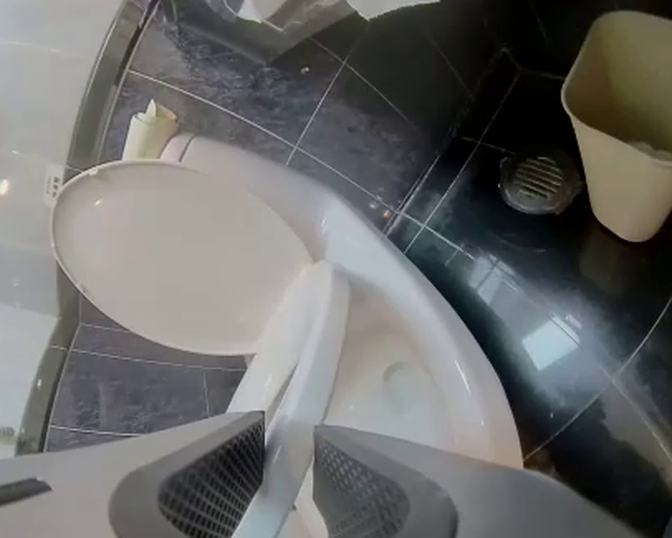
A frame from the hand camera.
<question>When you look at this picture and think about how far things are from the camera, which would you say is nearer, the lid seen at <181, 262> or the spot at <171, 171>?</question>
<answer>Pretty sure it's the spot at <171, 171>.</answer>
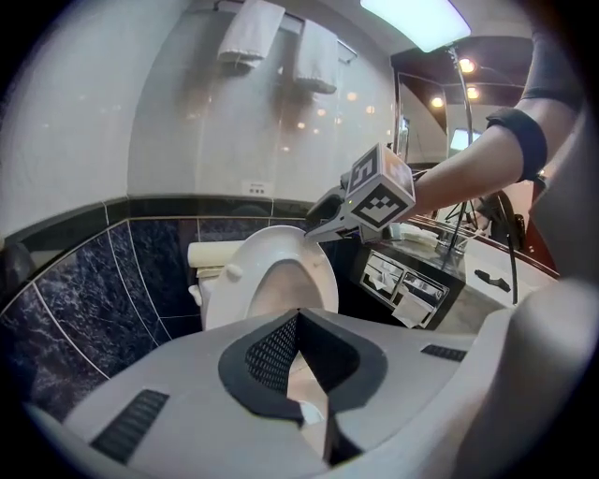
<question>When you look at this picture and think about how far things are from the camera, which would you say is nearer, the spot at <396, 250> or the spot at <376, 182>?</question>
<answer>Pretty sure it's the spot at <376, 182>.</answer>
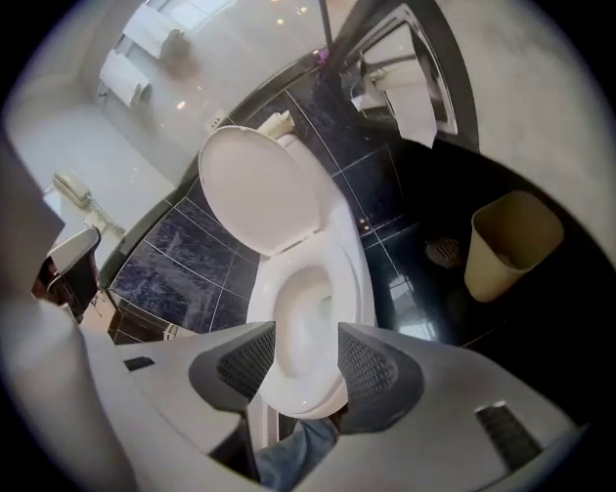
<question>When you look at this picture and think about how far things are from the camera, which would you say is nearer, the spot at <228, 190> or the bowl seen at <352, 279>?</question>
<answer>Pretty sure it's the bowl seen at <352, 279>.</answer>
